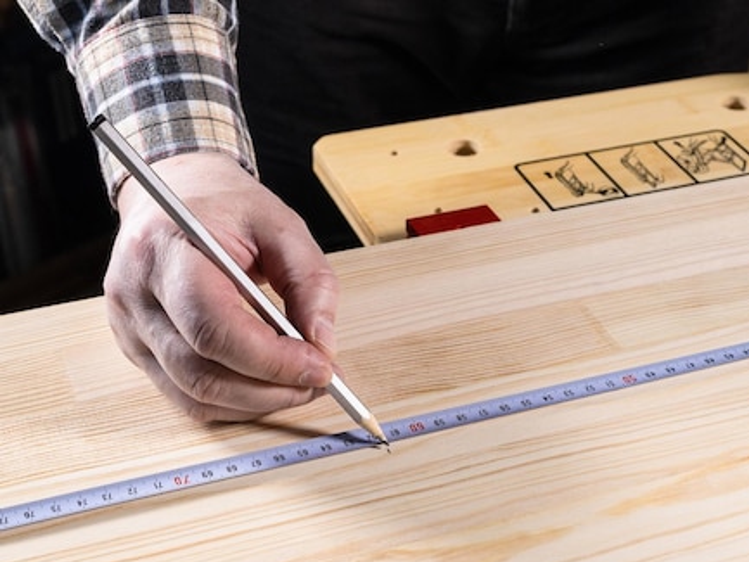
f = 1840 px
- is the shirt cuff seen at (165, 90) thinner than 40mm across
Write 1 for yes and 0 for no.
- 0
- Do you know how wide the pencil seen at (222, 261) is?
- Approximately 6mm.
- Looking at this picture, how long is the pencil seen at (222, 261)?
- Approximately 170mm.
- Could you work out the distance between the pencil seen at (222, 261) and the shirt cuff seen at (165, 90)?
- Approximately 123mm.
